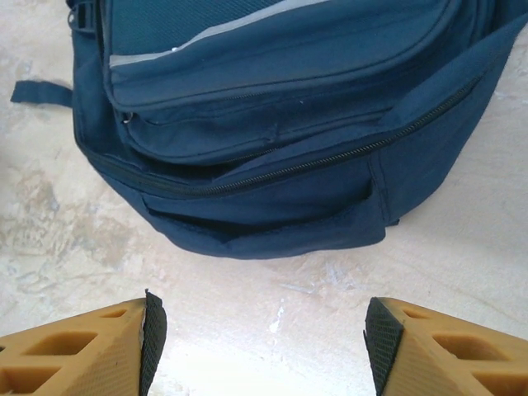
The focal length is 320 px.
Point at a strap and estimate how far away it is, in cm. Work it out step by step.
Location: (37, 92)
Edges: (41, 103), (43, 82)
Apparent span = sqrt((43 - 41)**2 + (103 - 82)**2) = 21 px
Real span ~ 2.5 cm
Distance = focal length * real span / apparent span = 320 * 2.5 / 21 = 38.1 cm
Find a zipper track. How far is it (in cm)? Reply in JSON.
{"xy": [134, 176], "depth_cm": 22.0}
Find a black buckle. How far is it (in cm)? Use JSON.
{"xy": [85, 22], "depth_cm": 30.0}
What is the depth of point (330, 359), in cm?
22.3
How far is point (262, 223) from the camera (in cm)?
20.2
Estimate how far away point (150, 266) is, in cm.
28.0
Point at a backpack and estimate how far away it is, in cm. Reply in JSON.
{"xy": [242, 144], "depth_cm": 20.1}
